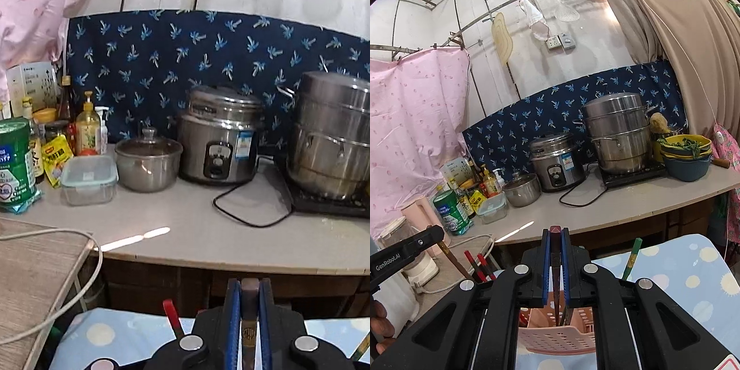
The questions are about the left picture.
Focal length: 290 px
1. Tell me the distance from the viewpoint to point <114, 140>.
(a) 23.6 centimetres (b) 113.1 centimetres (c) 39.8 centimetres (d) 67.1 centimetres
(b) 113.1 centimetres
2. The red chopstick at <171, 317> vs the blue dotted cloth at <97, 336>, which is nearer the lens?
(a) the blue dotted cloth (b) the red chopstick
(b) the red chopstick
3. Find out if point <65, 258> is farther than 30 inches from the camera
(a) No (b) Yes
(a) No
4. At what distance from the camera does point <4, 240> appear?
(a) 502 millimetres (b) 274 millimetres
(a) 502 millimetres
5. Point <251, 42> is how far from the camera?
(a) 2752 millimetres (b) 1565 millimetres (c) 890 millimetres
(c) 890 millimetres
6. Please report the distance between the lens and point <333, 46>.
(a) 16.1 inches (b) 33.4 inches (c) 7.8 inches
(b) 33.4 inches
